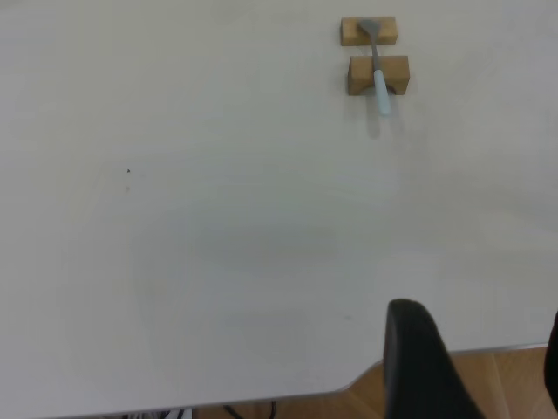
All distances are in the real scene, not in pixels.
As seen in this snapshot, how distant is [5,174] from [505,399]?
1184 millimetres

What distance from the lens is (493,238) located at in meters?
0.509

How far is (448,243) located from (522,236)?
71 mm

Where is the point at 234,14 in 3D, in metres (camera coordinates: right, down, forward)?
(-0.061, -0.242, 0.644)

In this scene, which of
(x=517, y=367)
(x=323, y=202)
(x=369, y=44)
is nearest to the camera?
(x=323, y=202)

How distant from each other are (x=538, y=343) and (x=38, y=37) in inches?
24.54

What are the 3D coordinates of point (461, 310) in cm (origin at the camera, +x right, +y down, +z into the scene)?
(15.7, 8.4, 47.9)

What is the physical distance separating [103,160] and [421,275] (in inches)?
13.37

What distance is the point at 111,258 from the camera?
508 mm

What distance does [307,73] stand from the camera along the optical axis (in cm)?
60.3

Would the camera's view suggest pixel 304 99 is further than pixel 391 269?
Yes

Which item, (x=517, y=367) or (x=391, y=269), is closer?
(x=391, y=269)

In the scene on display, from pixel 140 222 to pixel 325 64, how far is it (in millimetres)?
272

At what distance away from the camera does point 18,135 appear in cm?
57.2

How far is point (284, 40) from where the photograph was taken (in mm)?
625

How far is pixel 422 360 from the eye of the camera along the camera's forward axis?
96 mm

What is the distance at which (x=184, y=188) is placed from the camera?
53.9cm

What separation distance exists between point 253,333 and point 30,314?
20.2 cm

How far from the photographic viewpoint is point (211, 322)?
47.8 cm

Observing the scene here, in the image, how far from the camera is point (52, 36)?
634 millimetres

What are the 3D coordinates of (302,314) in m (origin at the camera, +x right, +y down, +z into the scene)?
(0.016, 0.089, 0.480)

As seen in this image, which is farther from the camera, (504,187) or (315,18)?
(315,18)

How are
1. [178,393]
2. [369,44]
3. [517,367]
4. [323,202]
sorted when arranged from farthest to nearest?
[517,367]
[369,44]
[323,202]
[178,393]
